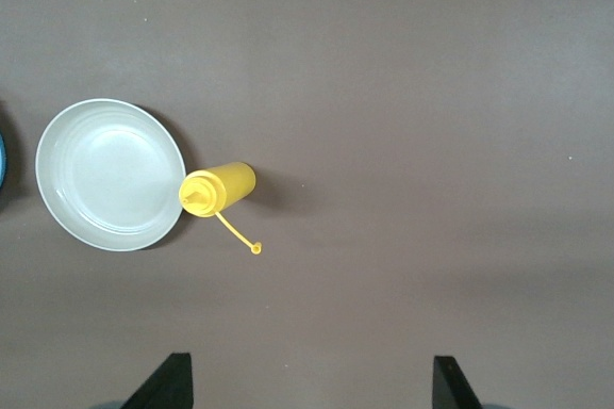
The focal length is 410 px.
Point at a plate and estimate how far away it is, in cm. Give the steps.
Pixel: (110, 165)
Edges: (102, 248), (116, 100)
Apparent size = sqrt((116 - 102)^2 + (248 - 100)^2) = 149 px
True size ≈ 19.8 cm
Distance from the camera = focal length * true size / apparent size = 410 * 19.8 / 149 = 54.5 cm
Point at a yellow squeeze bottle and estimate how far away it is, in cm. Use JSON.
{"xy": [214, 189], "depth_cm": 40.3}
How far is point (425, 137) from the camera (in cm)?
53.0
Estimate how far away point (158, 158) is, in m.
0.541
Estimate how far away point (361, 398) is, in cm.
61.2
